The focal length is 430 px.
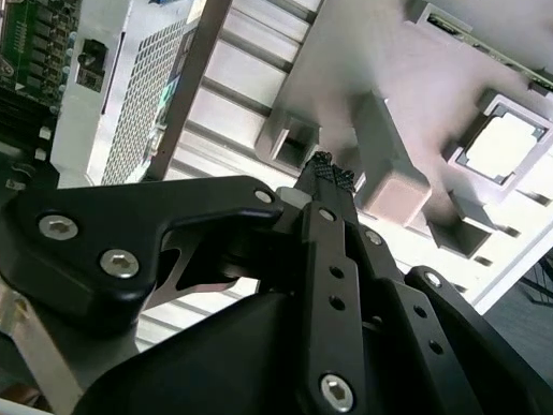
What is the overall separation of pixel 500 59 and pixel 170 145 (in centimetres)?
25.9

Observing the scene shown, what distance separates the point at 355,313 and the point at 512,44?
11.96 inches

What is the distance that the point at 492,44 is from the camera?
304 millimetres

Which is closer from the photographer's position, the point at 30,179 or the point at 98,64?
the point at 98,64

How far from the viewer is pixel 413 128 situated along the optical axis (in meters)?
0.342

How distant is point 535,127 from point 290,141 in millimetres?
190

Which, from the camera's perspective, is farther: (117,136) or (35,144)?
(35,144)

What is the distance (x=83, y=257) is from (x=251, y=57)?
285mm

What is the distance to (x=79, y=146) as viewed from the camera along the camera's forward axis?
0.613 ft

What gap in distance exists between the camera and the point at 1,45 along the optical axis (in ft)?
1.029

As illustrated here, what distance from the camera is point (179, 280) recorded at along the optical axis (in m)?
0.105

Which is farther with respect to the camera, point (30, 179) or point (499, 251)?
point (499, 251)

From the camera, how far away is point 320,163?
0.539 feet

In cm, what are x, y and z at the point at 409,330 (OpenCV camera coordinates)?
(2.7, 2.5, 8.4)

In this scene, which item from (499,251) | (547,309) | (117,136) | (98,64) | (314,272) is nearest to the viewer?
(314,272)

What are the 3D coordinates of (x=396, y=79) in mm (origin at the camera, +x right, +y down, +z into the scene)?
(92, -98, 323)

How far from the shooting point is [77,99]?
0.578ft

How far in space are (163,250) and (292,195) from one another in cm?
5.5

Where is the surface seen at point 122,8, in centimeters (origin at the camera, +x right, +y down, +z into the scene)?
(-5.6, -7.3, 15.7)

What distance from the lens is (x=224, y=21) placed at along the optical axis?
0.316 metres

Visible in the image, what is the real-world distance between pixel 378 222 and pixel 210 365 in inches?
13.65

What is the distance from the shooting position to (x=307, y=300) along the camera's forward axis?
8.1 cm

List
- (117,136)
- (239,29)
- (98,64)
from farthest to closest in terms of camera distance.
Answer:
(239,29) > (117,136) > (98,64)
